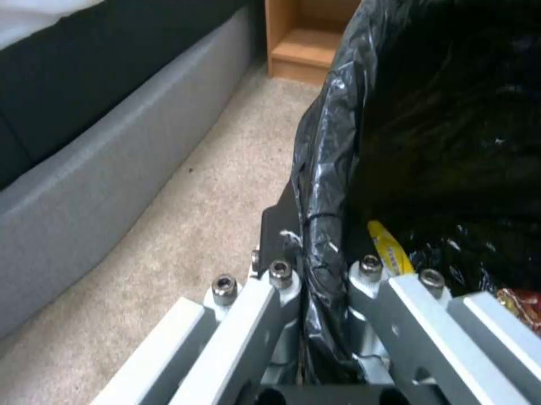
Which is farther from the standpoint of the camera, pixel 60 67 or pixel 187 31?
pixel 187 31

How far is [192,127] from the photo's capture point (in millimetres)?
643

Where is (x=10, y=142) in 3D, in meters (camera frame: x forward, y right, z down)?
(0.380, -0.365, -0.066)

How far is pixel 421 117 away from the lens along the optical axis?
7.15 inches

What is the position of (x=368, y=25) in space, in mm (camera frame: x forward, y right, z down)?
(119, 43, -59)

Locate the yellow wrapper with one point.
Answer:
(389, 247)

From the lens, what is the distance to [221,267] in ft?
1.539

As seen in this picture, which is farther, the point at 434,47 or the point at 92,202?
the point at 92,202

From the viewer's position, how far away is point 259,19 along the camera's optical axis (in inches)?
33.28

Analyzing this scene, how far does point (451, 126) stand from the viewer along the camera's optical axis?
7.43 inches

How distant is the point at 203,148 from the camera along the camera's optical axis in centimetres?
66.4

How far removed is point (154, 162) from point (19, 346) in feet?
1.016

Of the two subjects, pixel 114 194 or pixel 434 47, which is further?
pixel 114 194

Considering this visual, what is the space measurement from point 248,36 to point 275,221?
79.2 centimetres

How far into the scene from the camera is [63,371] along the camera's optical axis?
0.389m

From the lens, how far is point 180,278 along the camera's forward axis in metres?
0.463

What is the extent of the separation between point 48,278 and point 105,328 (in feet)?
0.402

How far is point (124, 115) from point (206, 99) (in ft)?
0.725
